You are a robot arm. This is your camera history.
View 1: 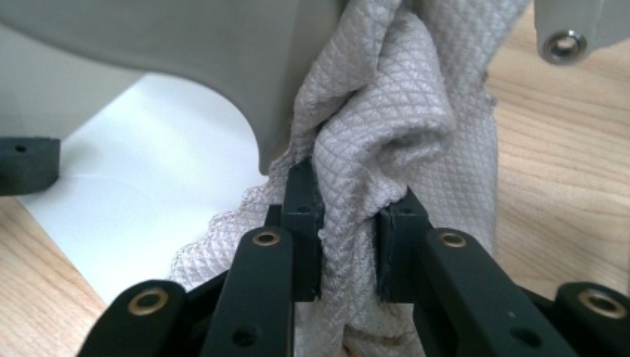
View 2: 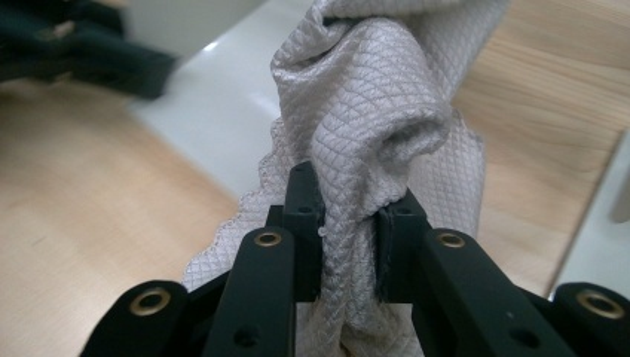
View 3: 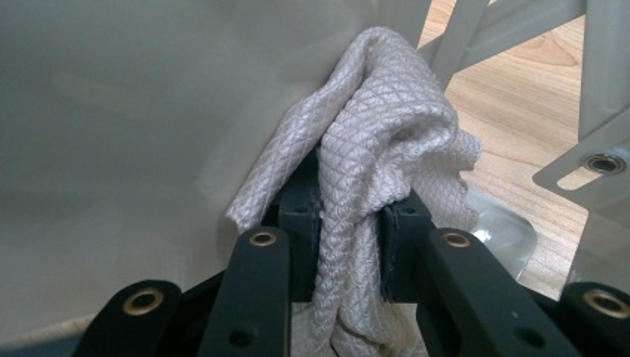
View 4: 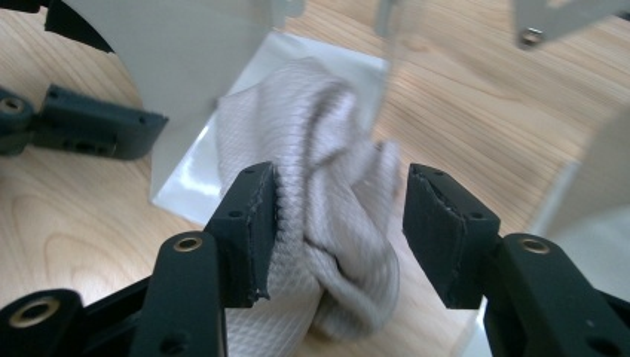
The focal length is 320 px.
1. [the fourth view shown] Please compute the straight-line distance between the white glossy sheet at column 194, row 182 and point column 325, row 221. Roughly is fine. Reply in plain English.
The actual distance between the white glossy sheet at column 194, row 182 and point column 325, row 221 is close to 9 cm.
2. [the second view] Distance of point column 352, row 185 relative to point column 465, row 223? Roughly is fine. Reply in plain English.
The direct distance between point column 465, row 223 and point column 352, row 185 works out to 5 cm.
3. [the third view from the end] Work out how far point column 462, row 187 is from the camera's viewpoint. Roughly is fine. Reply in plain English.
Point column 462, row 187 lies at roughly 10 cm from the camera.
